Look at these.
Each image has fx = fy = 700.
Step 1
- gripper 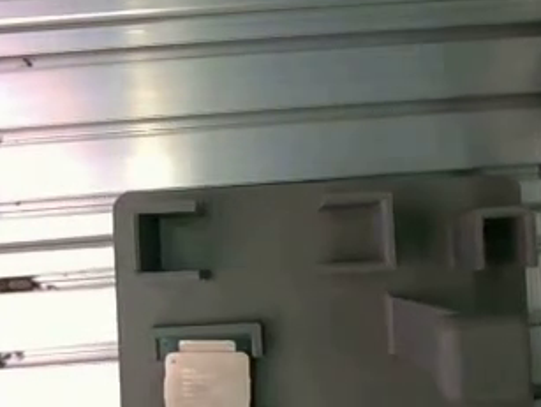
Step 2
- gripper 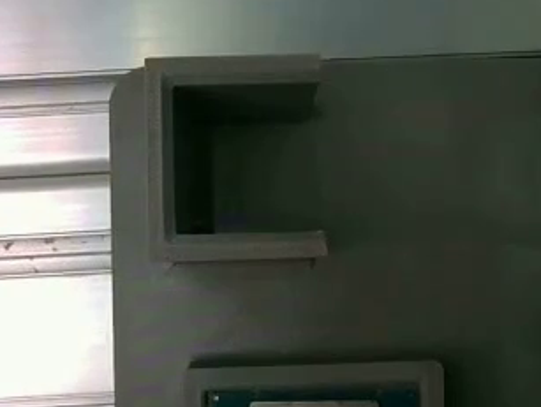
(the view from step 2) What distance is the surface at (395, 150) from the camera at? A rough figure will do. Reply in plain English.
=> The surface at (395, 150) lies at roughly 17 centimetres from the camera.
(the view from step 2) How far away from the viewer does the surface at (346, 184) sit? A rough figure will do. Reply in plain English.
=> The depth of the surface at (346, 184) is 17 centimetres.
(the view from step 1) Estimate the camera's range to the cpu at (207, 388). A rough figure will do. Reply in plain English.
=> The cpu at (207, 388) lies at roughly 35 centimetres from the camera.
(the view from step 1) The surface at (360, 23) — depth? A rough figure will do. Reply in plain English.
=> The camera is separated from the surface at (360, 23) by 38 centimetres.
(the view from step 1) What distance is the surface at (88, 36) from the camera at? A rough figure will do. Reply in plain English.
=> The surface at (88, 36) has a depth from the camera of 38 centimetres.
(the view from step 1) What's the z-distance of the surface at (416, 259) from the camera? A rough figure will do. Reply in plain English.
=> The range from the camera to the surface at (416, 259) is 37 centimetres.
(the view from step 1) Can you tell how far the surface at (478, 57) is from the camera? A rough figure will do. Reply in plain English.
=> Relative to the camera, the surface at (478, 57) sits at a depth of 38 centimetres.
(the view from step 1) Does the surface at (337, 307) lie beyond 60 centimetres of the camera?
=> No
